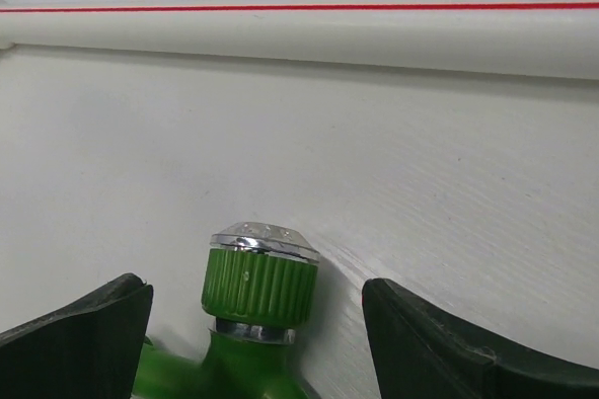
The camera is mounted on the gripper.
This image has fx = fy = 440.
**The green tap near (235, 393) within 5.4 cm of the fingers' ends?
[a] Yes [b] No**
a

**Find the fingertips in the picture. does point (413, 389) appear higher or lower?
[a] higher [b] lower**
b

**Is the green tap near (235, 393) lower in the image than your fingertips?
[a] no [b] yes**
b

